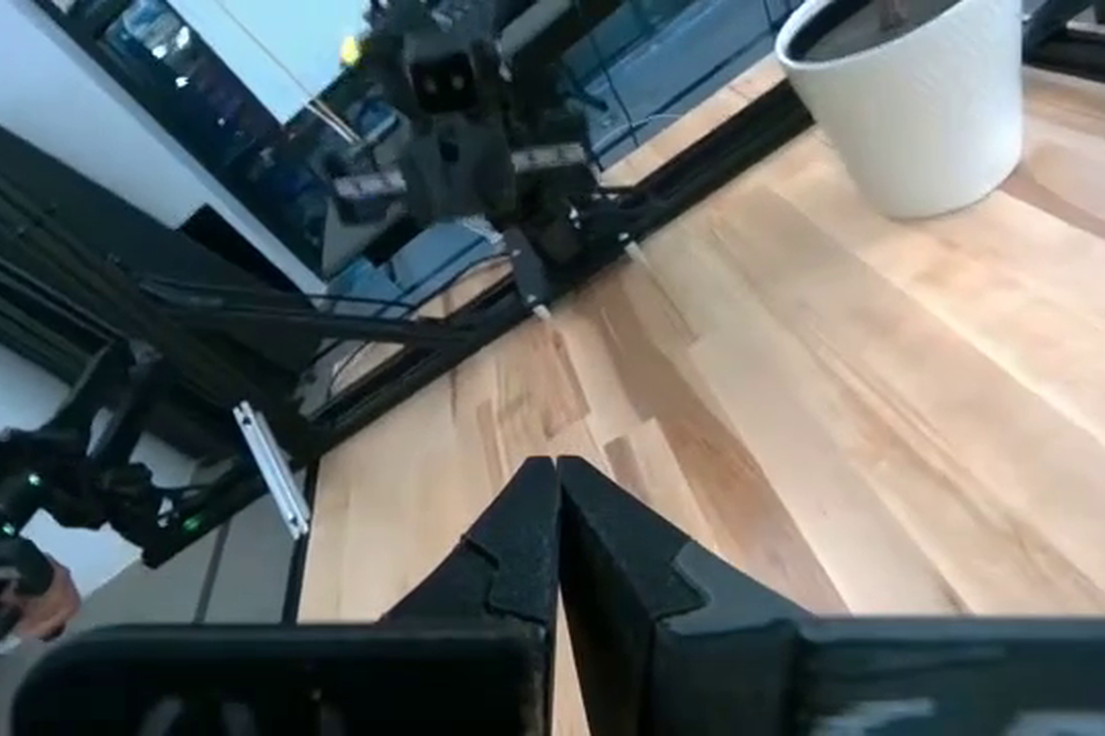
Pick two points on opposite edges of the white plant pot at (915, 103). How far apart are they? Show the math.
Physical span ~ 13.0 cm
Opposite edges: (811, 109), (1022, 109)
Span in the image = 1022 - 811 = 211 px
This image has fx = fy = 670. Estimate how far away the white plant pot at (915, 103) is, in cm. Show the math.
Depth = focal length * physical span / span in the image = 670 * 13.0 / 211 = 41.3 cm
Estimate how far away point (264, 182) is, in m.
3.367
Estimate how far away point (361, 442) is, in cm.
72.5
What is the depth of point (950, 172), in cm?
43.0
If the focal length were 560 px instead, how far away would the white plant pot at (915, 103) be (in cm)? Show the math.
Depth = focal length * physical span / span in the image = 560 * 13.0 / 211 = 34.5 cm
